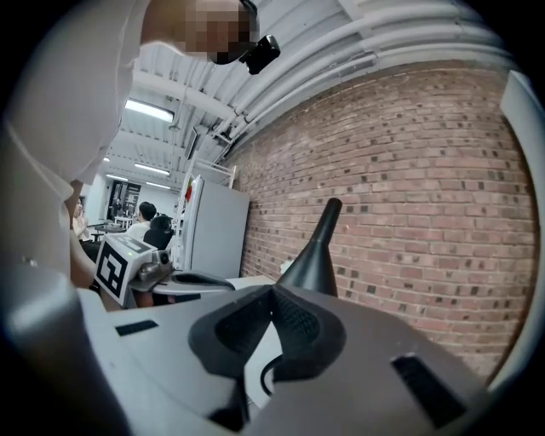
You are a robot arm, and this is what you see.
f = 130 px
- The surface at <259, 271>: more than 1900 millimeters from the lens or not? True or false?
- False
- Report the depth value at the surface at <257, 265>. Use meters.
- Somewhere near 1.149 meters.
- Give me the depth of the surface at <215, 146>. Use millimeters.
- 2142 millimeters from the camera.
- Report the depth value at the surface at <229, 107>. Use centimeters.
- 153.8 centimeters from the camera.
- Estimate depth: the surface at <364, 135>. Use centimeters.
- Somewhere near 64.1 centimeters.
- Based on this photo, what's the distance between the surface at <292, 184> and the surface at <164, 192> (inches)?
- ~210.3 inches
